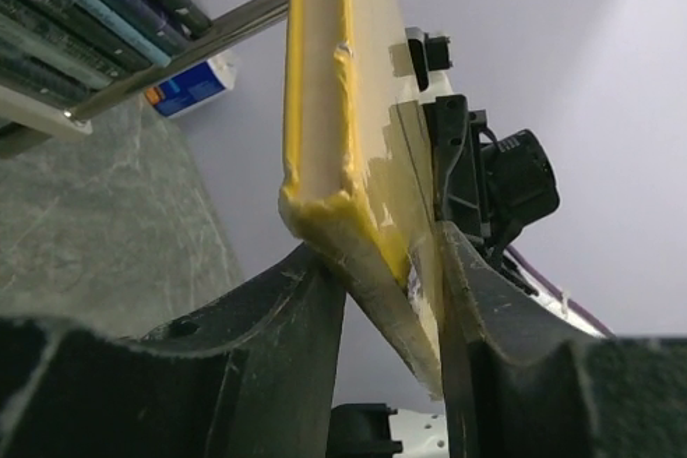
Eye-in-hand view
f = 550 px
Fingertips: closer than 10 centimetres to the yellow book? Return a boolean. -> True
